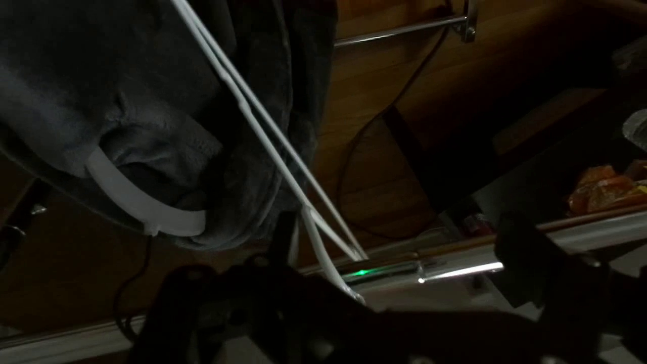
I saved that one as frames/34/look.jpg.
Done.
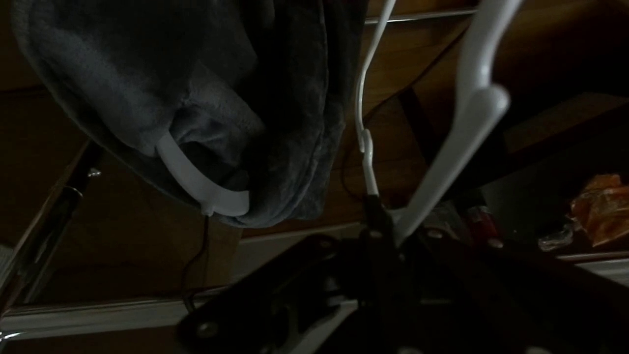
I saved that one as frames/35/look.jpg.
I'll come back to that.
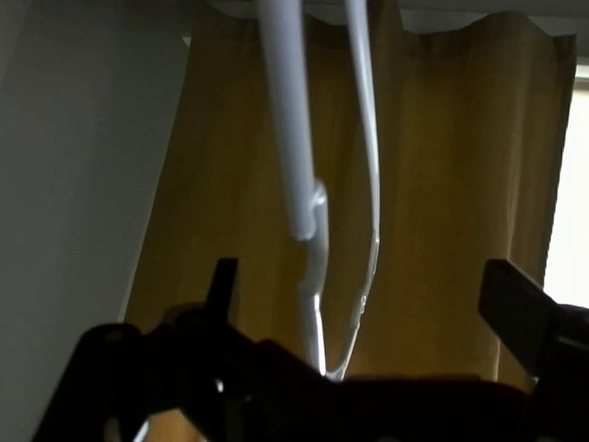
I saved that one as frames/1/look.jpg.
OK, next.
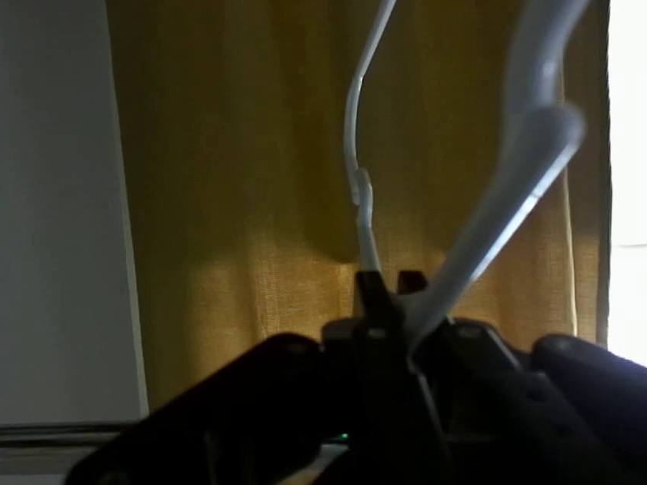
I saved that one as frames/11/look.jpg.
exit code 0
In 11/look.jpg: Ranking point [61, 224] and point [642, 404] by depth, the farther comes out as point [61, 224].
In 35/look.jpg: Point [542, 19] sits 96.7 centimeters from the camera.
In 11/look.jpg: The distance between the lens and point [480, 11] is 104.2 centimeters.
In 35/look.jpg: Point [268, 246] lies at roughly 148.6 centimeters from the camera.
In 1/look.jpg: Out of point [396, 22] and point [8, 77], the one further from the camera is point [8, 77].
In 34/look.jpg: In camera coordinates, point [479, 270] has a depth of 22.7 centimeters.
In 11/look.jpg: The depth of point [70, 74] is 125.3 centimeters.
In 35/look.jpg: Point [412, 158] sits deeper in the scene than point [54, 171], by 61.8 centimeters.
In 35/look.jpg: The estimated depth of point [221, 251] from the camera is 104.4 centimeters.
